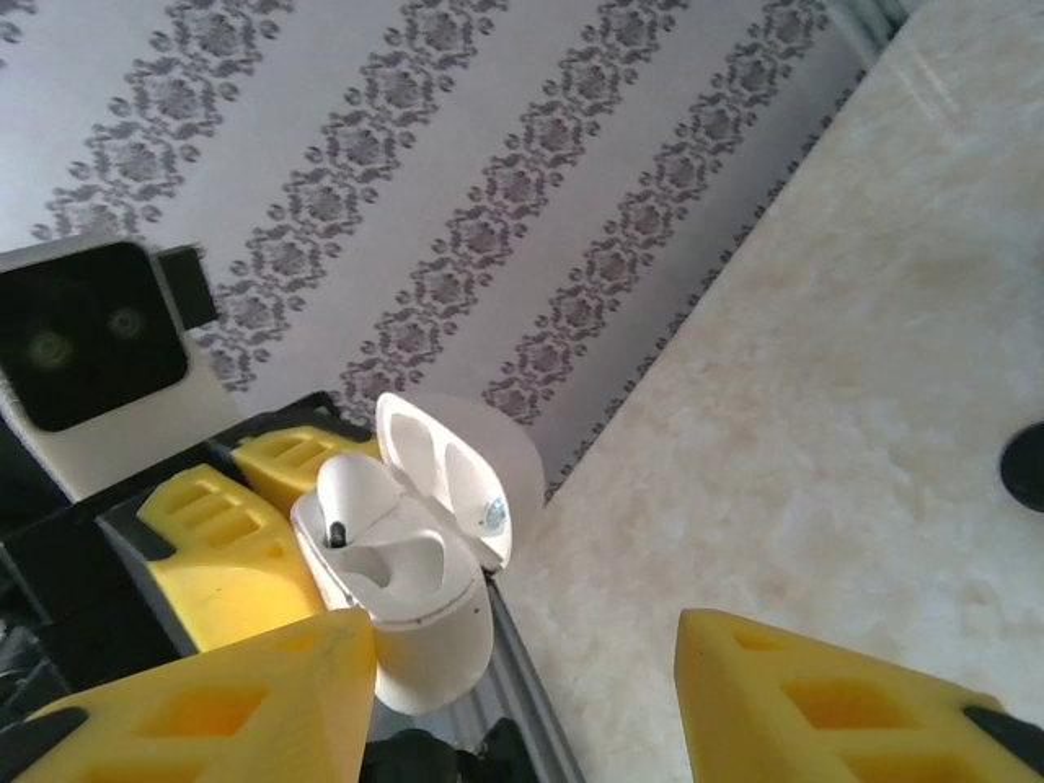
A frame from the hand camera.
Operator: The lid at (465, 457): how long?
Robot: 0.031 meters.
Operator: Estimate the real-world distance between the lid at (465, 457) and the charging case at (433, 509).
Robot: 0.013 meters.
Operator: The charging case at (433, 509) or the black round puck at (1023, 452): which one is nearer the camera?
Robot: The charging case.
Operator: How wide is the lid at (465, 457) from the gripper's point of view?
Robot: 0.021 meters.
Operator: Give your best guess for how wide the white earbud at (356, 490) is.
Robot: 0.014 meters.
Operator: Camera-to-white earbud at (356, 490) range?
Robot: 0.113 meters.
